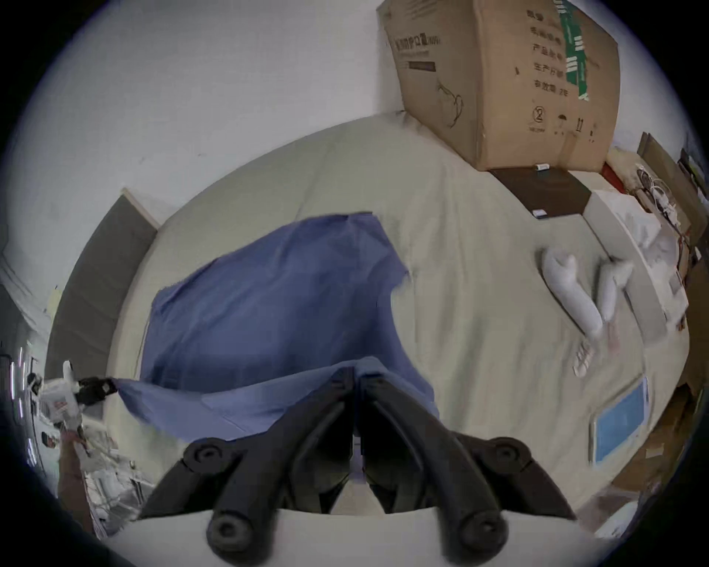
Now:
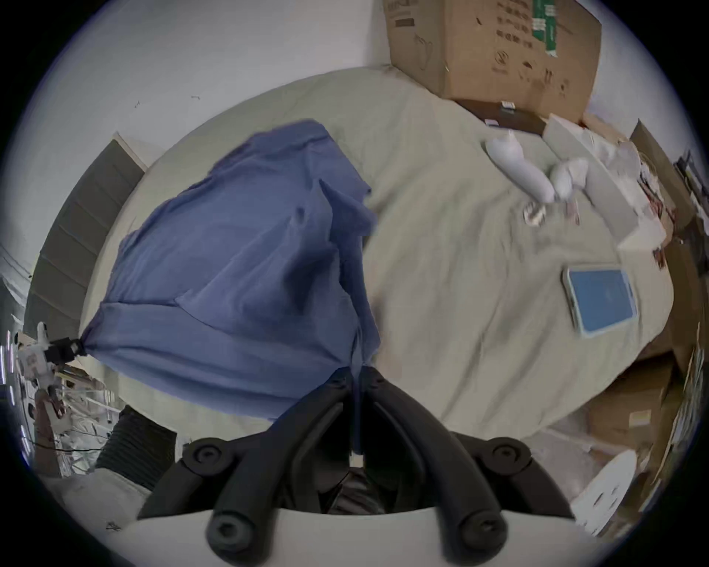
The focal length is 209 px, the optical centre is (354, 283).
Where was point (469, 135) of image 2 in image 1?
[521, 242]
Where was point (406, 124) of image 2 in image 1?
[457, 235]
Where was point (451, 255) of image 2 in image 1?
[506, 435]
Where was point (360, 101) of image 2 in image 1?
[391, 185]
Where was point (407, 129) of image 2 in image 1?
[460, 248]
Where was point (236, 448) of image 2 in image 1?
on the gripper
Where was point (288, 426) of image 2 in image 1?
on the gripper
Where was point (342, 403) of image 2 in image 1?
on the gripper
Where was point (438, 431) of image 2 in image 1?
on the gripper
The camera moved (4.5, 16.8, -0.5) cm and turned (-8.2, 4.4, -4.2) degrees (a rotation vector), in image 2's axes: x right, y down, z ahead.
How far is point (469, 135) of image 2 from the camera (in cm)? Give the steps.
In image 1: (521, 242)
Lens distortion: too large to triangulate
Depth ≈ 24.9 cm
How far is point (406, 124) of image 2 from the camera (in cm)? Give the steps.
In image 1: (457, 235)
Lens distortion: too large to triangulate
Depth ≈ 27.6 cm
